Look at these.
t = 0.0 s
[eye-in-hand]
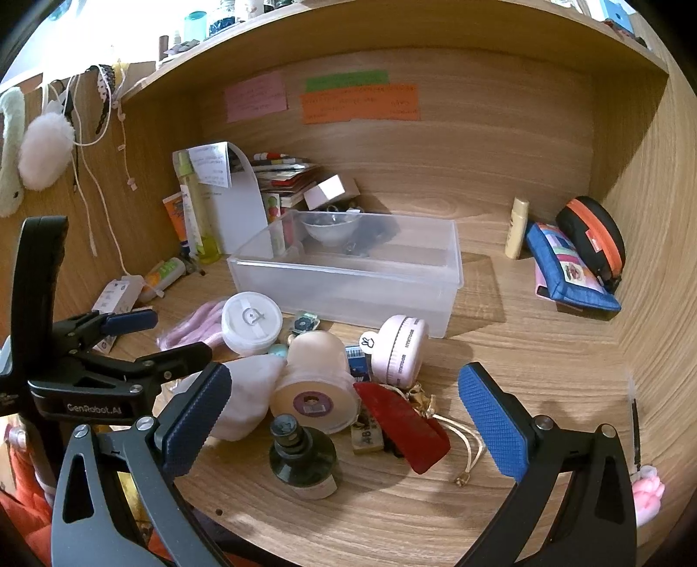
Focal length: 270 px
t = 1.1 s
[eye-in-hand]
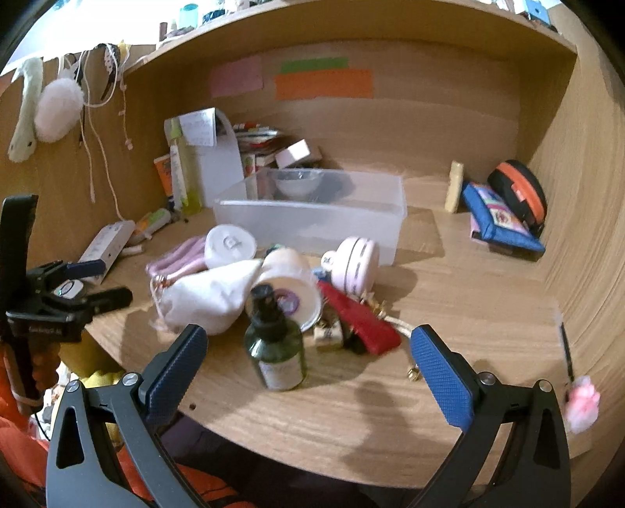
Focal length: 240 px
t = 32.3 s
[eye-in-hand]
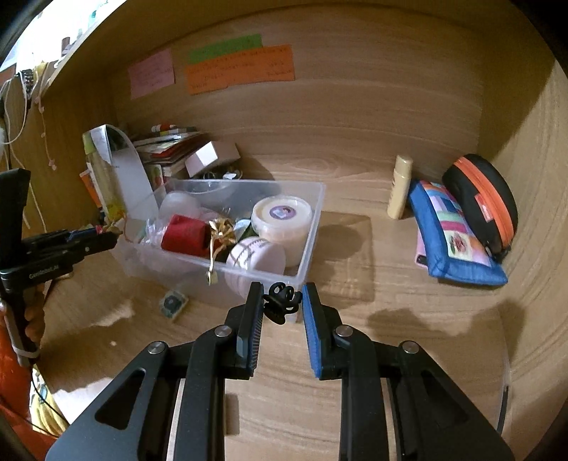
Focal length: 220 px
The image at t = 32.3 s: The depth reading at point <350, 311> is 20.9 cm.
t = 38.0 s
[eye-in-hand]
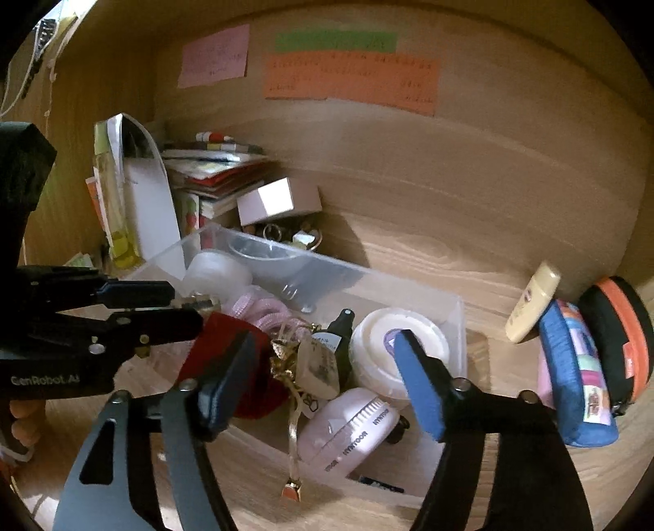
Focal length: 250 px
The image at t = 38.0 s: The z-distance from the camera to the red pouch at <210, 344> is 12.9 cm.
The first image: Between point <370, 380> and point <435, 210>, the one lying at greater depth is point <435, 210>.
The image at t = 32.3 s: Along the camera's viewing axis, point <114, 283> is 25.6 cm out.
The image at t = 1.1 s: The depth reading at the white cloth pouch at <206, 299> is 18.0 cm.
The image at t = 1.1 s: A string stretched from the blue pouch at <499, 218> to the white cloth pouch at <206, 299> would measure 38.6 cm.
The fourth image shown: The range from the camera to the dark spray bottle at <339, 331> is 20.1 cm.
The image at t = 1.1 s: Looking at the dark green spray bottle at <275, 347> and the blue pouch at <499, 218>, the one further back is the blue pouch.
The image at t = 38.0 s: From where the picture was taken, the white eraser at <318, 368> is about 13.6 cm away.
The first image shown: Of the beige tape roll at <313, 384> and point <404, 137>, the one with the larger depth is point <404, 137>.
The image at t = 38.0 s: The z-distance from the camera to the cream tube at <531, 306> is 20.7 cm.
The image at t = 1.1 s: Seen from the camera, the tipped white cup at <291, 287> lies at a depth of 19.4 cm.
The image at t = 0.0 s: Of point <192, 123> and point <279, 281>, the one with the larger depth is point <192, 123>.
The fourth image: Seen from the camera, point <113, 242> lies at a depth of 26.5 cm.
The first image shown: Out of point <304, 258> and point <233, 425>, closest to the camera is point <233, 425>.
